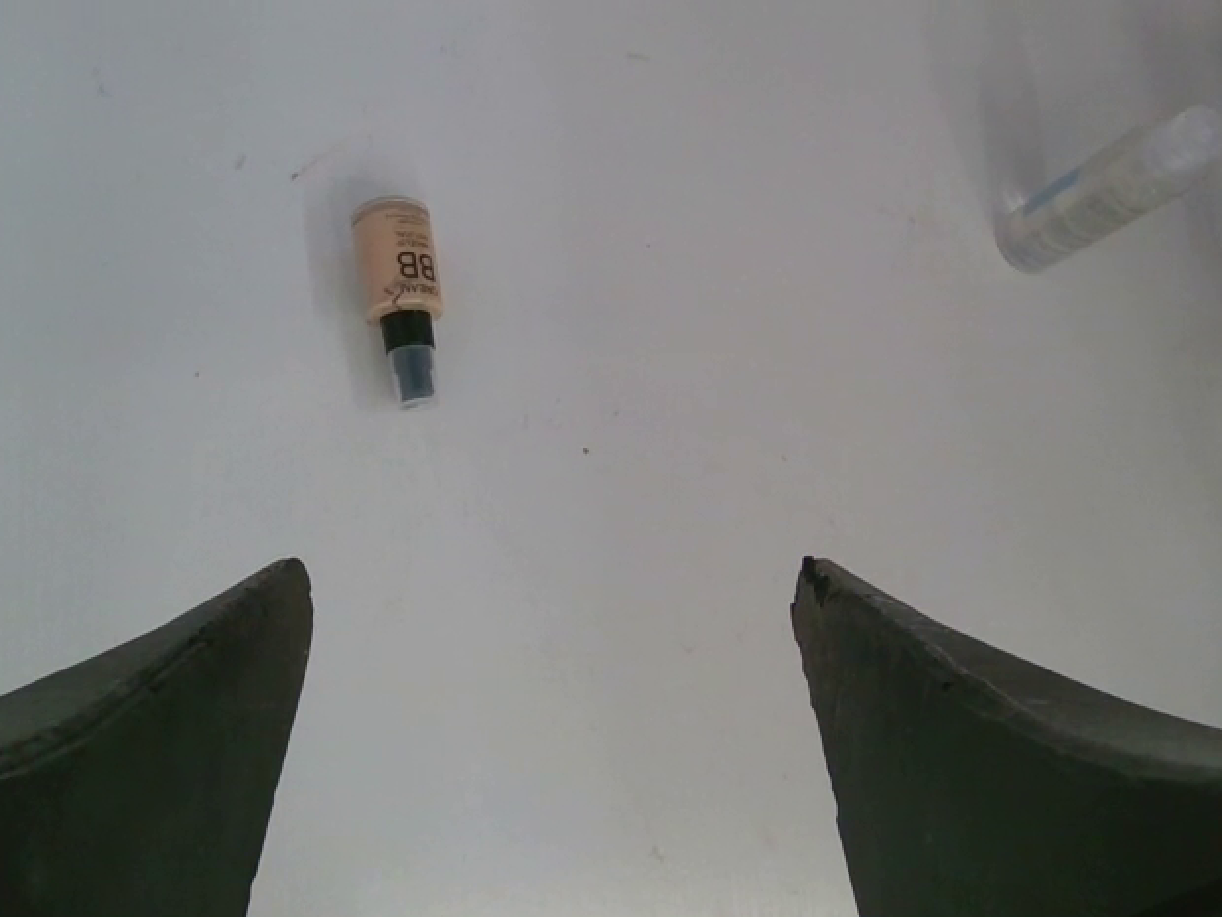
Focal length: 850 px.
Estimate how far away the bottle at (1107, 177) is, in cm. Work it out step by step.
Real size ≈ 3.9 cm
Endpoints: (1095, 154), (1131, 219)
Apparent size = √((1131 − 1095)² + (219 − 154)²) = 74 px
Depth = focal length × real size / apparent size = 850 × 3.9 / 74 = 44.8 cm
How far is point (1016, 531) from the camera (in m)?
0.463
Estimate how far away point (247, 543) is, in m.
0.379
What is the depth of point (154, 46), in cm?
41.6
